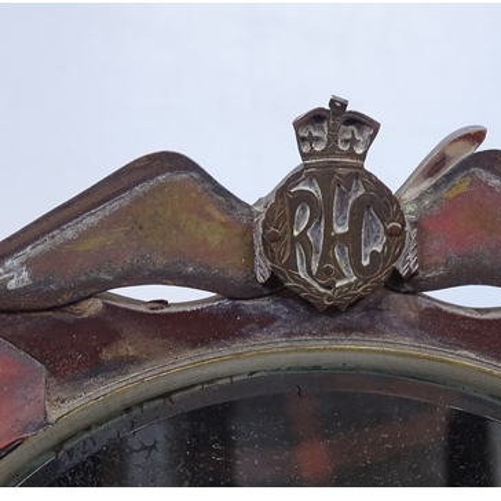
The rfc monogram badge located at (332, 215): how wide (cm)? 2.9 cm.
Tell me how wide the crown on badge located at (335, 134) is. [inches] 0.6 in.
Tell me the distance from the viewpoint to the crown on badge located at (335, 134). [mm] 328 mm.
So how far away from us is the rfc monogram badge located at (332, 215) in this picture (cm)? 33.1 cm.
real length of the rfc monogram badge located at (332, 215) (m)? 0.043 m.
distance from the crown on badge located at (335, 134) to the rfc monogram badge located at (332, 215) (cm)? 1.7 cm.
